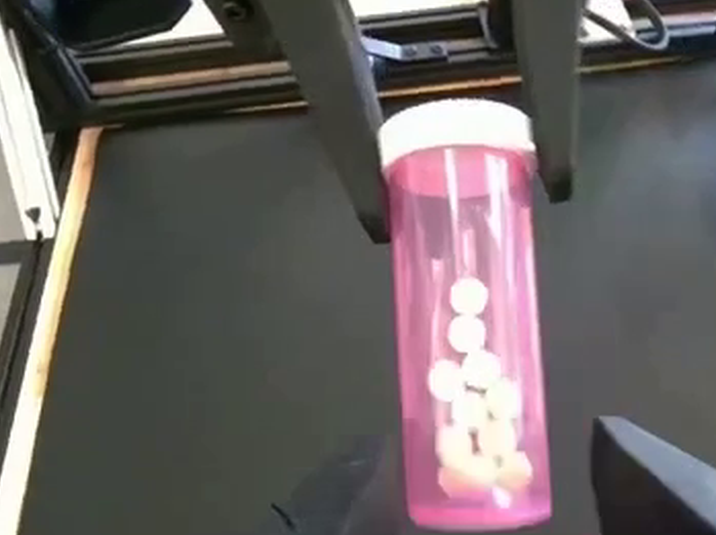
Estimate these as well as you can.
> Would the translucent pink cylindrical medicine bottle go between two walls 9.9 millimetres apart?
No
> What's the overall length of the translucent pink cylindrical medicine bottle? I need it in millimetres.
Approximately 64 millimetres
